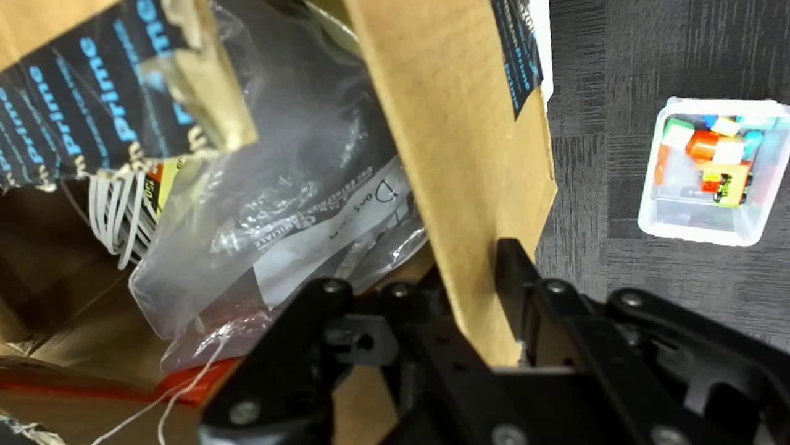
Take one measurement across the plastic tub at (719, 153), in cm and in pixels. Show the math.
Physical size ≈ 34.5 cm
Edges: (704, 242), (729, 99)
Size in pixels = sqrt((729 - 704)^2 + (242 - 99)^2) = 145 px
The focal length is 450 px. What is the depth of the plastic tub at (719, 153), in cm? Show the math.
Depth = focal length * physical size / size in pixels = 450 * 34.5 / 145 = 107.1 cm
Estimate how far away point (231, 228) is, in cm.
21.1
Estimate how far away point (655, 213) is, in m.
1.206
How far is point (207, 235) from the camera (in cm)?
21.2
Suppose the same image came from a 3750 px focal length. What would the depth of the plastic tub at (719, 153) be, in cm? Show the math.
Depth = focal length * physical size / size in pixels = 3750 * 34.5 / 145 = 892.2 cm
